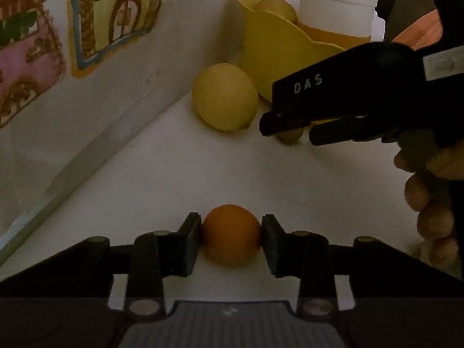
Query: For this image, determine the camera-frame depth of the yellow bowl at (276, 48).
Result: ~9.8 in
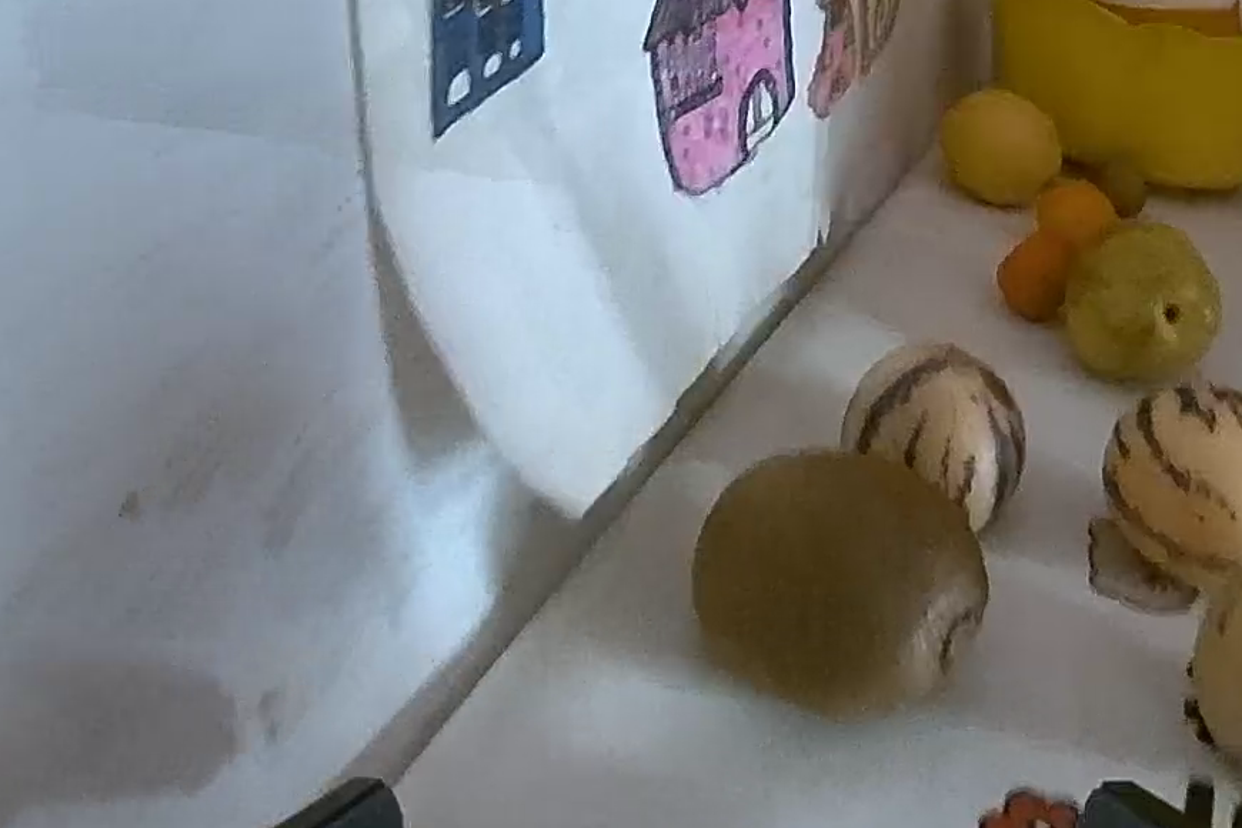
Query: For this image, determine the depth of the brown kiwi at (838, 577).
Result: ~8.0 in
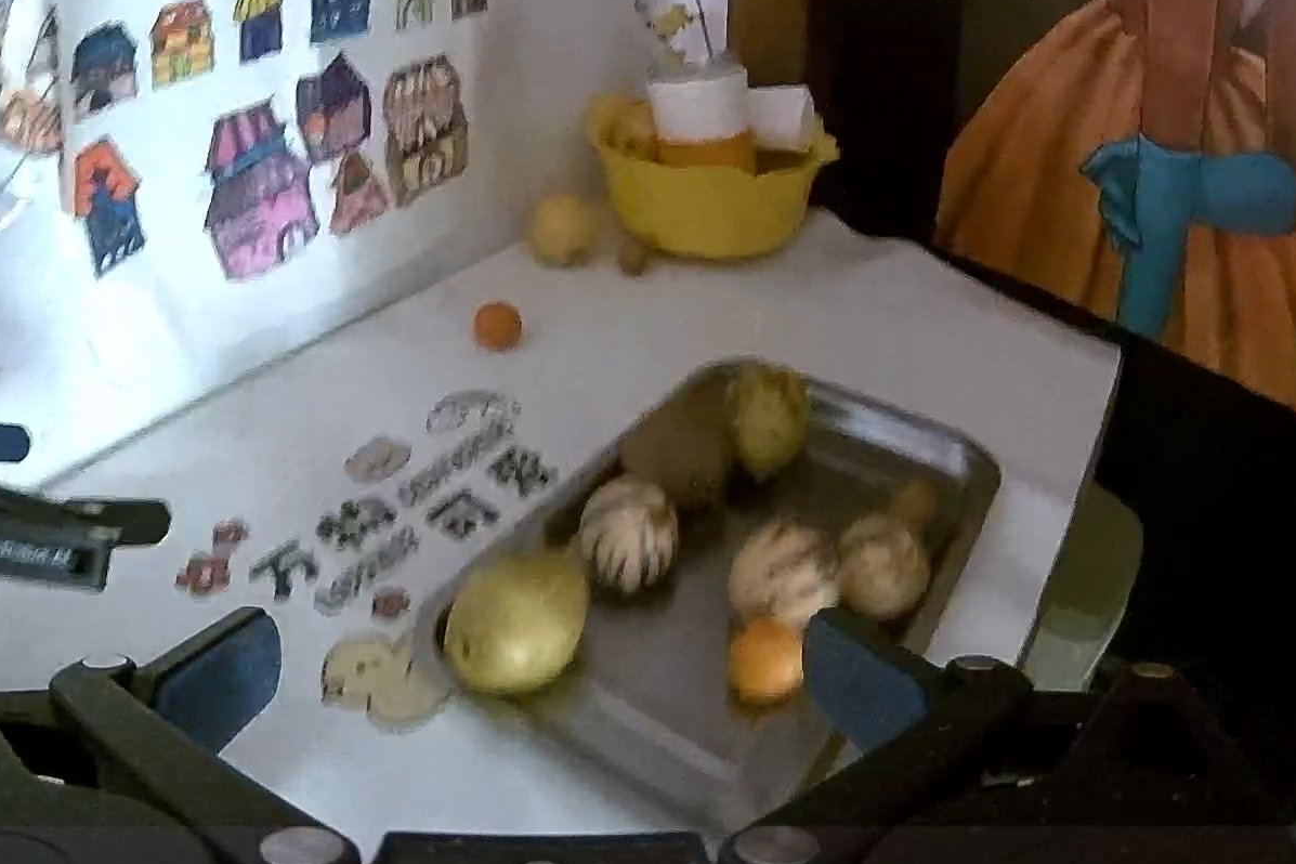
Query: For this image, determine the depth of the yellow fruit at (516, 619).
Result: ~12.5 in
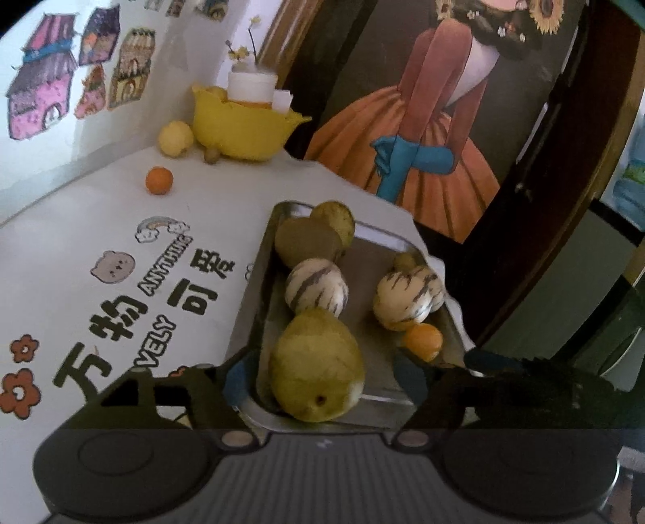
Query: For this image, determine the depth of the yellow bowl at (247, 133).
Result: ~16.0 in
